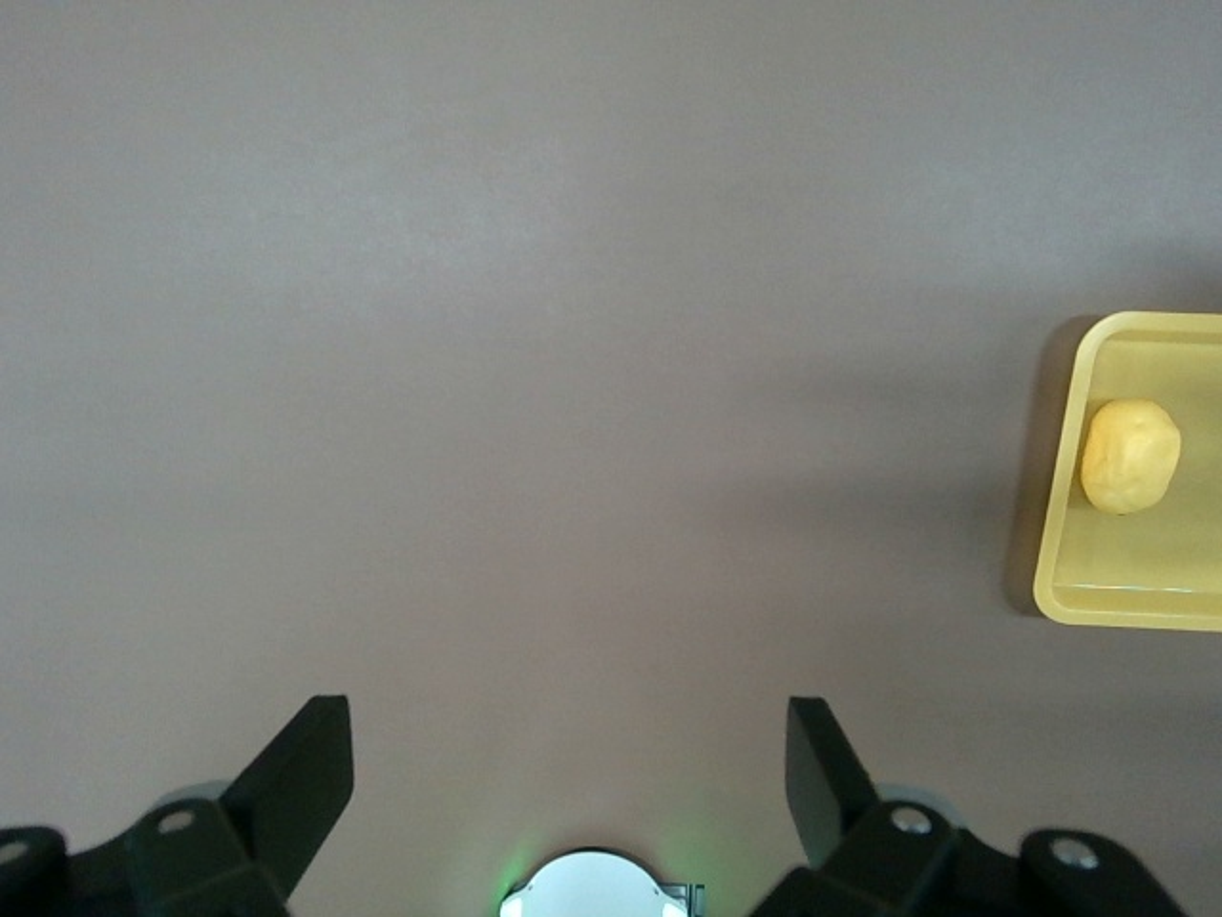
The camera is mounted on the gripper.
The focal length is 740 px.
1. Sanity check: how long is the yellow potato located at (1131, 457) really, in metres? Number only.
0.090
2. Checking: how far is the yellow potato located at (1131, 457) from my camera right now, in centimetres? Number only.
56.4
